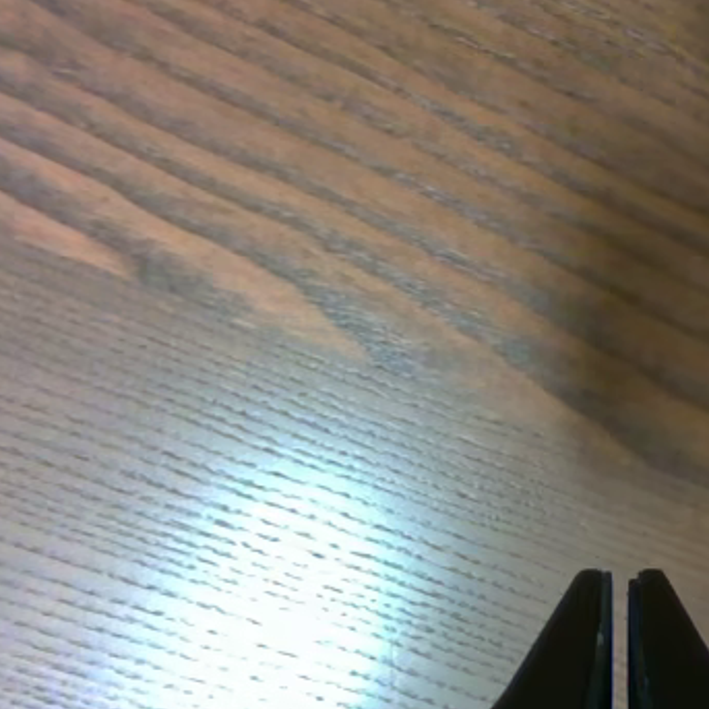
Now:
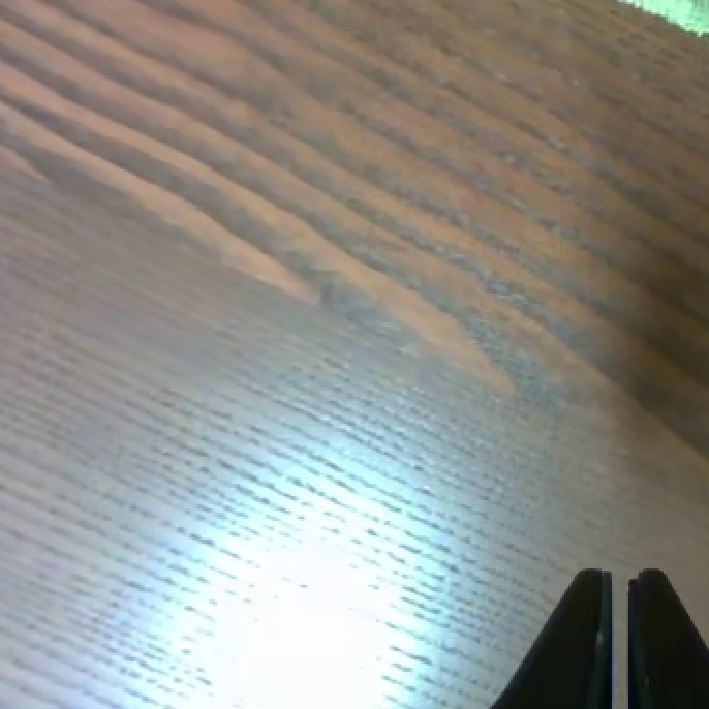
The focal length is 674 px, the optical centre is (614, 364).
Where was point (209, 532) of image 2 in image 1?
[37, 538]
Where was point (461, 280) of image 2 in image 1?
[295, 240]
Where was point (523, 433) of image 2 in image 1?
[380, 402]
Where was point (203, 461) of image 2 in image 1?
[19, 461]
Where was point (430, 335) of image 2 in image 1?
[266, 304]
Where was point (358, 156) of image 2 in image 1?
[163, 108]
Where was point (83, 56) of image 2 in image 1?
out of view
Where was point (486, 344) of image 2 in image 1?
[330, 309]
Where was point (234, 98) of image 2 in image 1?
[6, 48]
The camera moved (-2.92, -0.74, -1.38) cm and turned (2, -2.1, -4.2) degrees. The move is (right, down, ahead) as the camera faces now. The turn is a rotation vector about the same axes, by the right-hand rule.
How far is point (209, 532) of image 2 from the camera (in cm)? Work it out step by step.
In image 1: (37, 538)
Lens distortion: too large to triangulate
Depth by eye ≈ 18.0 cm
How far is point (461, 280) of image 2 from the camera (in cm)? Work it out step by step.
In image 1: (295, 240)
Lens distortion: small
Without the rotation = (295, 240) rotated by (-2, 2.1, 4.2) degrees = (335, 244)
Disparity in x = 335 − 461 = -126 px
Pixels from centre = 335 − 614 = -279 px
Depth = (focal length × move right − pixels from centre × move ahead) / disparity = (674 × (-2.92) − (-279) × (-1.38)) / (-126) = (-1968.08 − 385.02) / (-126) = -2353.1 / (-126) = 18.7 cm
